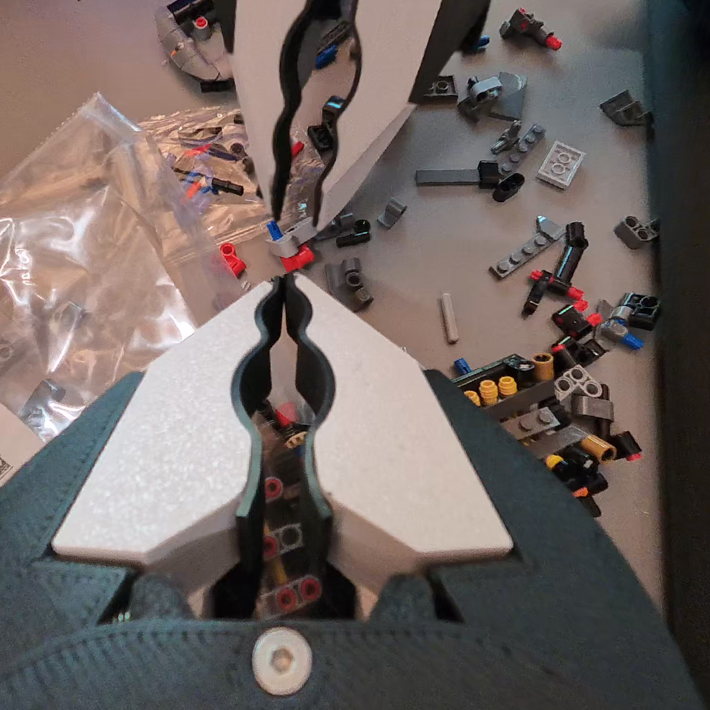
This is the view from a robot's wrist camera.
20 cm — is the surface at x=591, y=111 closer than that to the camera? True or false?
False
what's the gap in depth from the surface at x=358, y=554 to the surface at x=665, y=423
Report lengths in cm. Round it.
15 cm
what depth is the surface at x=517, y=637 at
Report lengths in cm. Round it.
6 cm
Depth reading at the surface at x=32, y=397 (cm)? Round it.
17 cm
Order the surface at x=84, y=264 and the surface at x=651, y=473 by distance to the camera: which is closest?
The surface at x=84, y=264
